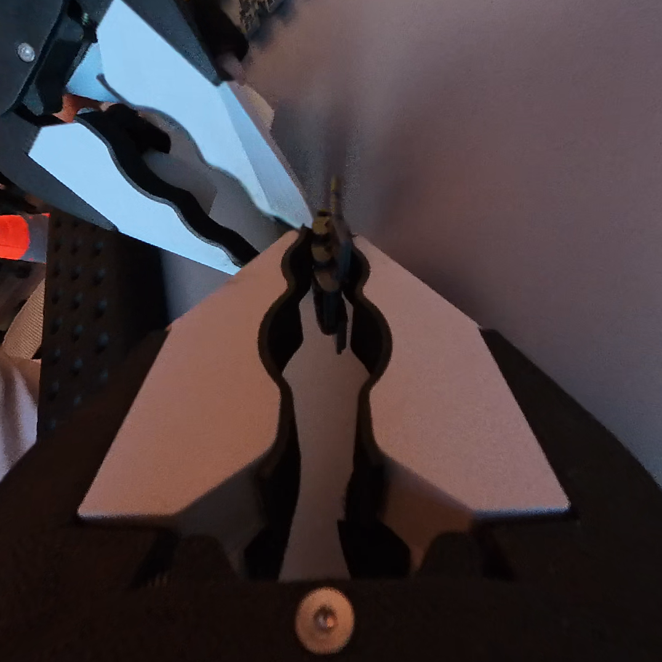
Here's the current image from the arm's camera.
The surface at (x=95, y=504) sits 6.8 centimeters from the camera.
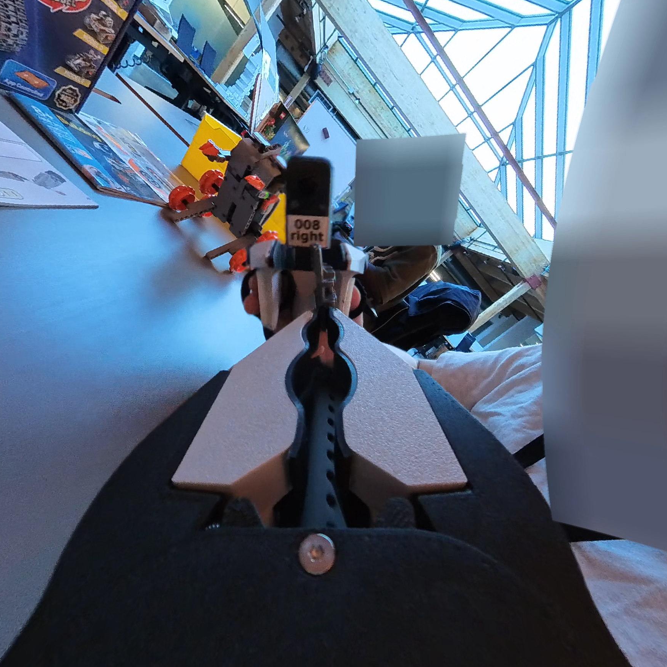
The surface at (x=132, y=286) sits 25.0 centimeters from the camera.
